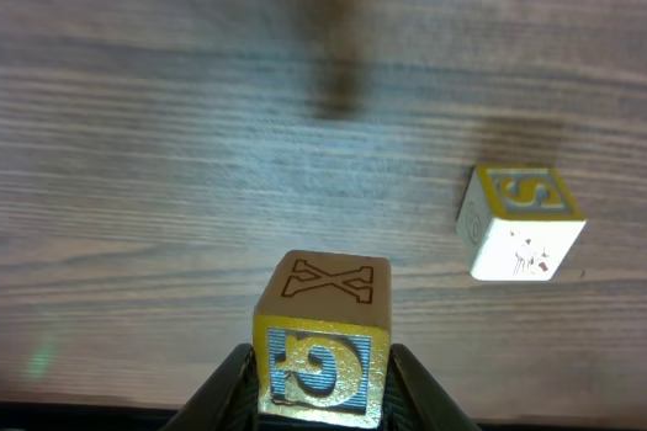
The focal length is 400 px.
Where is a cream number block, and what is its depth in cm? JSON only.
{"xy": [519, 223], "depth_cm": 12.7}
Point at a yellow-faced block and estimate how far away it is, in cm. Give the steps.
Pixel: (322, 308)
Endpoints: (254, 332), (389, 344)
Apparent size = √((389 − 254)² + (344 − 332)²) = 136 px
Actual size ≈ 2.9 cm
Depth = focal length × actual size / apparent size = 400 × 2.9 / 136 = 8.5 cm
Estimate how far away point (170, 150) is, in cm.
14.6
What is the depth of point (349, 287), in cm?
9.7
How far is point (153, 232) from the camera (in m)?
0.18
